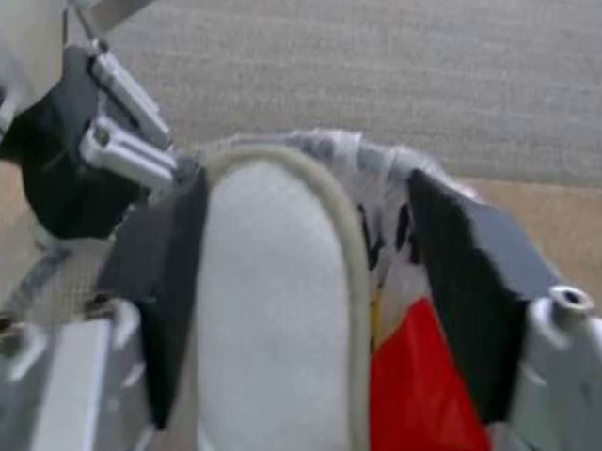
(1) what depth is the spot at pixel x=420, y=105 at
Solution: roughly 90.8 cm
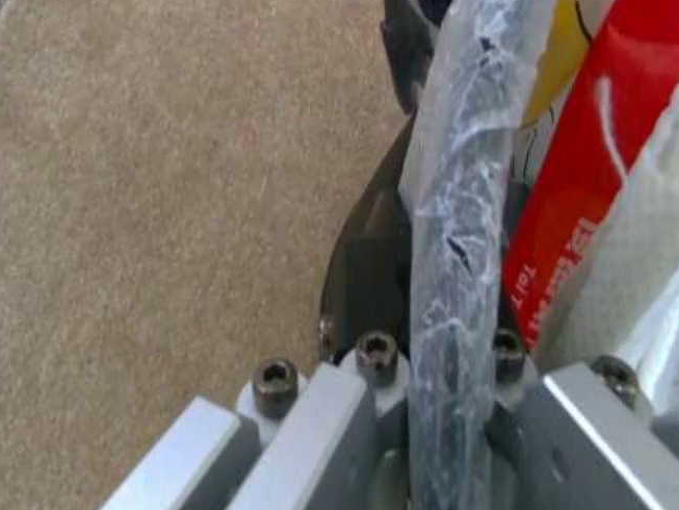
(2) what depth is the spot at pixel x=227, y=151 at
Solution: roughly 41.3 cm
